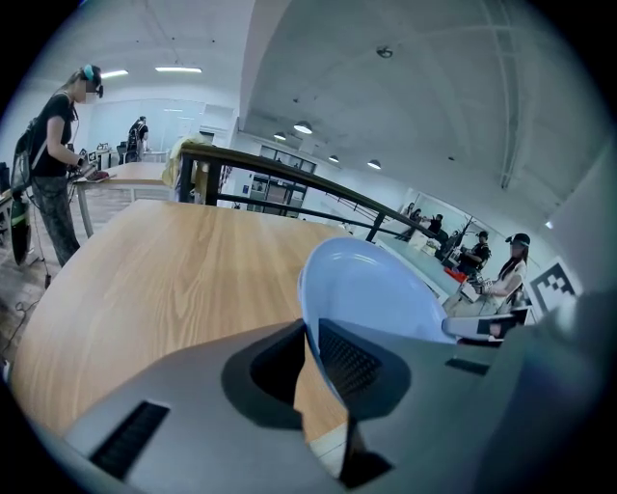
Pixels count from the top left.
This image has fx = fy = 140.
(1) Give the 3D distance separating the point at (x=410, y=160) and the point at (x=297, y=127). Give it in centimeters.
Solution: Approx. 375.9 centimeters.
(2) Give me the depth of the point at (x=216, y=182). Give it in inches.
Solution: Approx. 25.1 inches.
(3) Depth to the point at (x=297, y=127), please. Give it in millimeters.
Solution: Approx. 3272 millimeters.
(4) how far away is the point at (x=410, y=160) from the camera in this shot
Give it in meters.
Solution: Approx. 3.824 meters.
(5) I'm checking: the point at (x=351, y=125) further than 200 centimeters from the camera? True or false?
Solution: True.
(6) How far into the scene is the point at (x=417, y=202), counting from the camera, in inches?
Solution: Approx. 190.4 inches.
